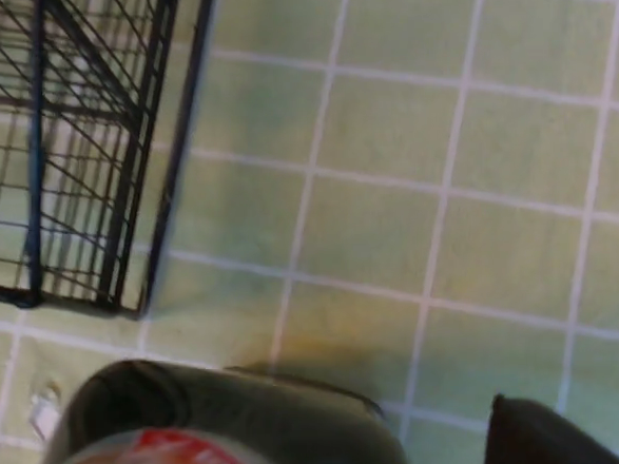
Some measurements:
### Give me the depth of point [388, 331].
34.0 centimetres

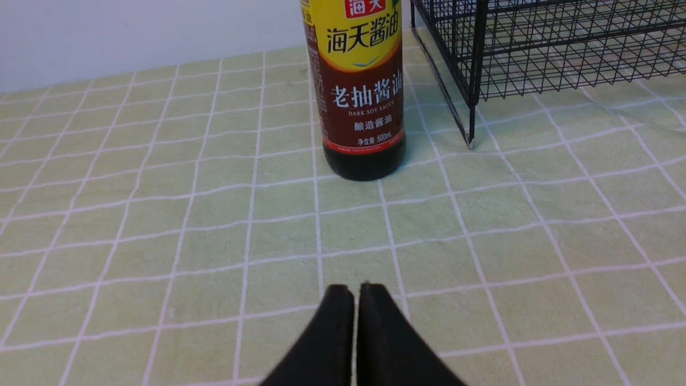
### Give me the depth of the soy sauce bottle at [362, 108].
31.7 centimetres

